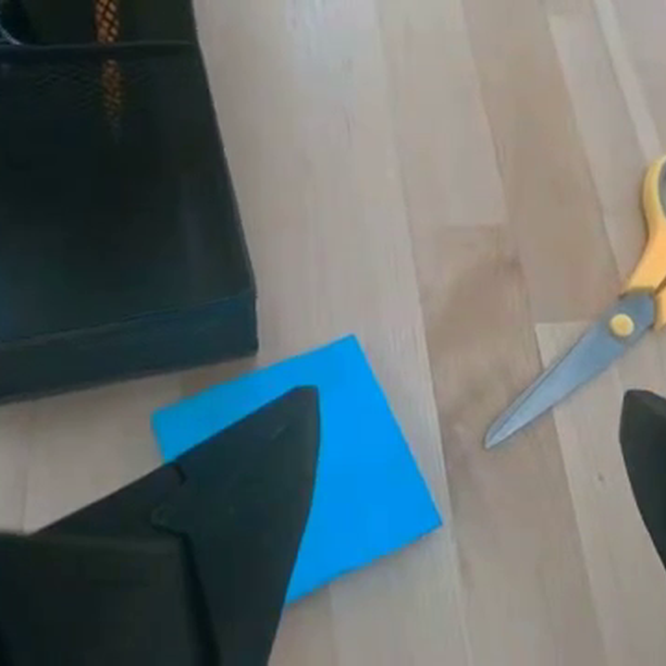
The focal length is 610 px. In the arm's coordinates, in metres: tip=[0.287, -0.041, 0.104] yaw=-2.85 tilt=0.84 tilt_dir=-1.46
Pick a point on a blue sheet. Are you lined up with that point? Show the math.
Blue sheet: pixel (372, 511)
Where the gripper would land if it went straight down: (385, 526)
Error right in the picture ~ -0.004 m
Error up in the picture ~ 0.004 m
Picture right, in the arm's axes = (cos(yaw), sin(yaw)) = (cos(-2.85), sin(-2.85)) = (-0.958, -0.287)
Picture up, in the arm's axes = (-sin(yaw), cos(yaw)) = (0.287, -0.958)
Move = error right * picture right + error up * picture up = -0.004 * (-0.958, -0.287) + 0.004 * (0.287, -0.958) = (0.005, -0.003) m
Target = tip + move = (0.287, -0.041) + (0.005, -0.003) = (0.292, -0.044) m
Length of the move = sqrt(0.005**2 + (-0.003)**2) = 0.006 m
Lined up (within 0.02 m)? 0.006 < 0.02, so yes
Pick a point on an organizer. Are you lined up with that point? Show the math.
Organizer: pixel (49, 137)
Where the gripper would land if it went straight down: (385, 526)
Error right in the picture ~ -0.131 m
Error up in the picture ~ 0.132 m
Picture right, in the arm's axes = (cos(yaw), sin(yaw)) = (cos(-2.85), sin(-2.85)) = (-0.958, -0.287)
Picture up, in the arm's axes = (-sin(yaw), cos(yaw)) = (0.287, -0.958)
Move = error right * picture right + error up * picture up = -0.131 * (-0.958, -0.287) + 0.132 * (0.287, -0.958) = (0.163, -0.089) m
Target = tip + move = (0.287, -0.041) + (0.163, -0.089) = (0.450, -0.130) m
Length of the move = sqrt(0.163**2 + (-0.089)**2) = 0.186 m
Lined up (within 0.02 m)? 0.186 >= 0.02, so no
